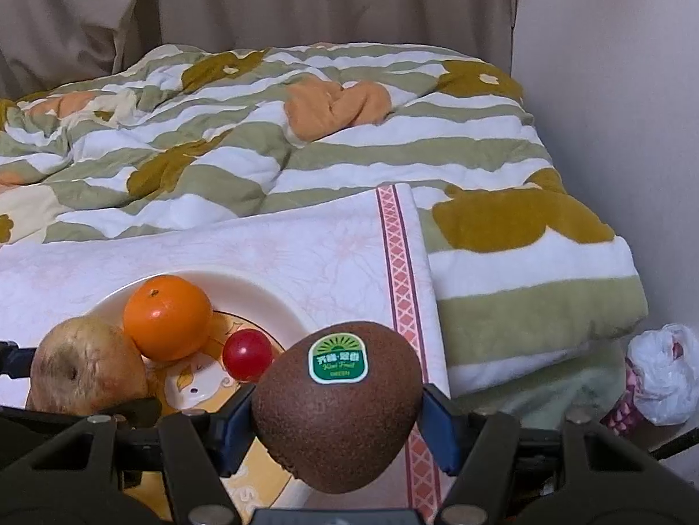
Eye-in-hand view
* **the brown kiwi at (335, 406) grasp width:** 5 cm
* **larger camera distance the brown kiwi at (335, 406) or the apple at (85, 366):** the apple
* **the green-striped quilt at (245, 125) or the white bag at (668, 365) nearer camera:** the white bag
